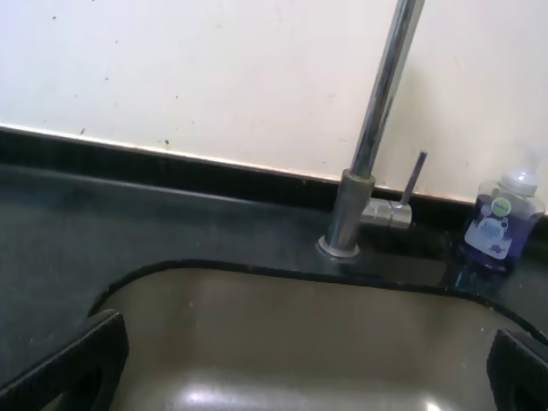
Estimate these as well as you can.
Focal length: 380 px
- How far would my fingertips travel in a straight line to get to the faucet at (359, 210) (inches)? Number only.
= 12.0
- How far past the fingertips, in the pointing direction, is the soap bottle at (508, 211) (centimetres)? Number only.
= 32.5
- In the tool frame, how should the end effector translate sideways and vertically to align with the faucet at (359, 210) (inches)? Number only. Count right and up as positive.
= 1.9, -4.5
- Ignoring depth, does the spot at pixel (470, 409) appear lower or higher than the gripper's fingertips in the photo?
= lower
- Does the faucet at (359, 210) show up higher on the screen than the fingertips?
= yes
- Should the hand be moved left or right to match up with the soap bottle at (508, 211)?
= right
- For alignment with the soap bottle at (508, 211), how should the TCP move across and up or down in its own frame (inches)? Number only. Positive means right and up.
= 9.2, -5.4
